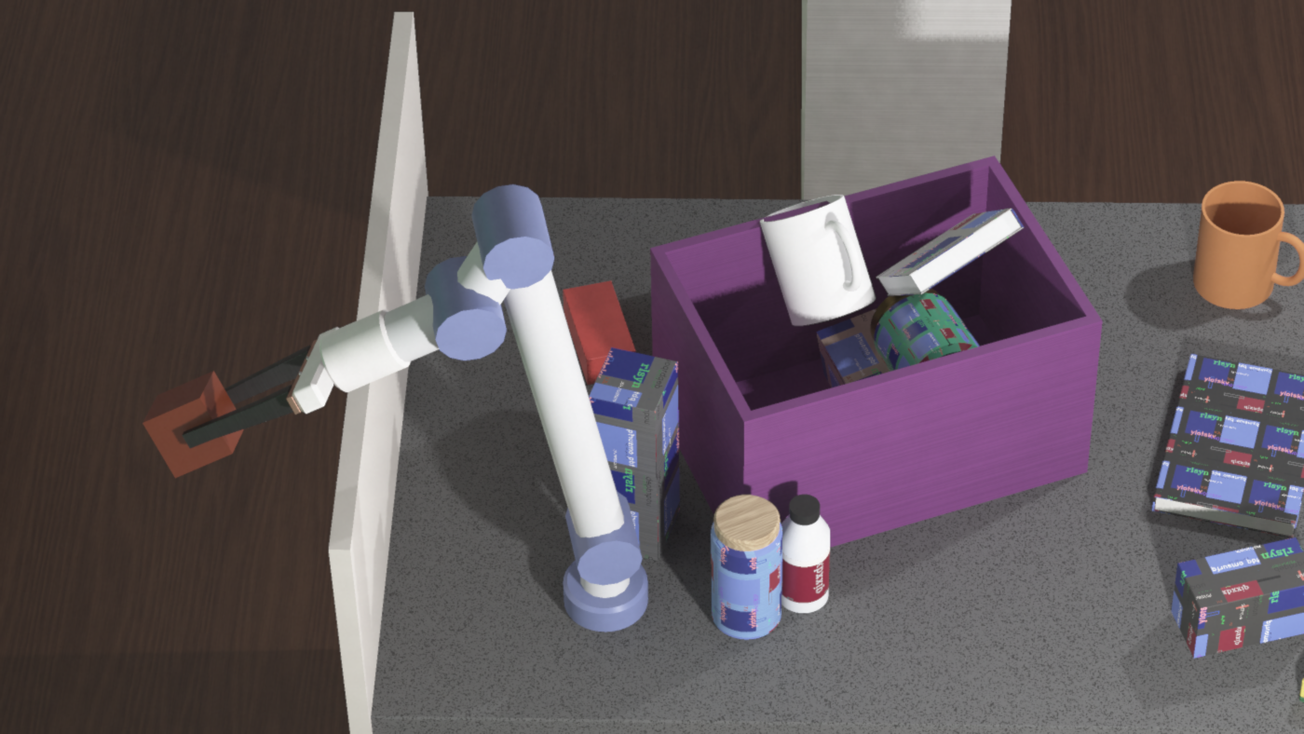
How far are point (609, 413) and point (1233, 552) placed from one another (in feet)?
2.061

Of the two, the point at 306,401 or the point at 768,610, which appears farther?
the point at 768,610

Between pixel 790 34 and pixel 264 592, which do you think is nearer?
pixel 264 592

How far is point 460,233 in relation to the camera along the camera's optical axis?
4082 millimetres

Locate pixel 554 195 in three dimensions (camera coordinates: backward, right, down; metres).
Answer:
(-5.285, -0.139, -0.245)

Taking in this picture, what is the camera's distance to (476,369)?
393.5 cm

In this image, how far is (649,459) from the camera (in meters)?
3.636

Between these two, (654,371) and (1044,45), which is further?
(1044,45)

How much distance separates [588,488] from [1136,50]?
2.171m

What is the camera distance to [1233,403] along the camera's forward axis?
12.638 feet

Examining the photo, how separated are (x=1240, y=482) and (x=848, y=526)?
406 mm

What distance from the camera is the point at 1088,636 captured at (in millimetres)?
3663

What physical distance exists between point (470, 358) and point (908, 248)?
0.690 meters

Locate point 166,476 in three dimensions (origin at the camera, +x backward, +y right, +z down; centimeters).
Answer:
(-491.4, -64.4, 14.5)

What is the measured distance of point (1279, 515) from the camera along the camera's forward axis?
374.2 cm

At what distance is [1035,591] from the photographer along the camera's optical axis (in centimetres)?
370.5

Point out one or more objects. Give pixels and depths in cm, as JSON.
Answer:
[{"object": "jar", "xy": [746, 567], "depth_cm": 358.3}, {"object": "mug", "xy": [1242, 246], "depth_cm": 391.4}]

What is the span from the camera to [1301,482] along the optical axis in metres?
3.774
